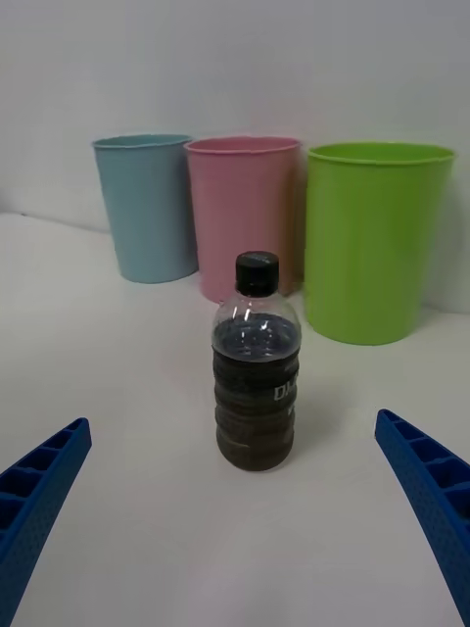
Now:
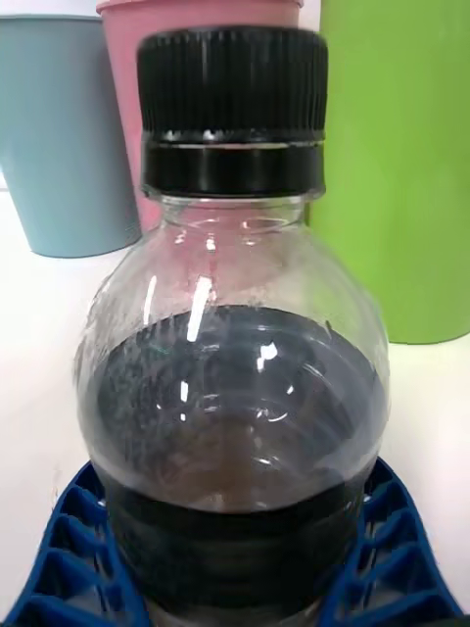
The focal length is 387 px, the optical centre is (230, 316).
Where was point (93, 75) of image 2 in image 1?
[174, 173]
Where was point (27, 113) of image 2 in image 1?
[133, 195]
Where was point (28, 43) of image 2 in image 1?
[140, 159]
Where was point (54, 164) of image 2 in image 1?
[144, 224]
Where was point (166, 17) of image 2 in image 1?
[225, 161]
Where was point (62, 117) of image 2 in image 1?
[153, 197]
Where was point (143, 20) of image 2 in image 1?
[212, 161]
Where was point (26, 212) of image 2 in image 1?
[121, 252]
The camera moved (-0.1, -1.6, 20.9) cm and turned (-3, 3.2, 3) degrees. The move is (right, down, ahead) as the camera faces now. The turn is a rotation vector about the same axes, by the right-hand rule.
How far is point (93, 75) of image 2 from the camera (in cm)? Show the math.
Same point in image 1: (174, 173)
Lens distortion: small
Corrected for the turn = (174, 173) rotated by (3, -3.2, -3) degrees = (142, 152)
Parallax in y = 152 - 75 = 77 px
Pixels from centre = 152 - 316 = -164 px
Depth = (focal length * move down - pixels from centre * move ahead) / parallax = (387 * (-1.6) - (-164) * 20.9) / 77 = (-619.2 - (-3427.6)) / 77 = 2808.4 / 77 = 36.5 cm
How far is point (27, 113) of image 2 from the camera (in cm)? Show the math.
Same point in image 1: (133, 195)
Lens distortion: small
Corrected for the turn = (133, 195) rotated by (3, -3.2, -3) degrees = (101, 176)
Parallax in x = 101 - 27 = 74 px
Pixels from centre = 101 - 230 = -129 px
Depth = (focal length * move right - pixels from centre * move ahead) / parallax = (387 * (-0.1) - (-129) * 20.9) / 74 = (-38.7 - (-2696.1)) / 74 = 2657.4 / 74 = 35.9 cm
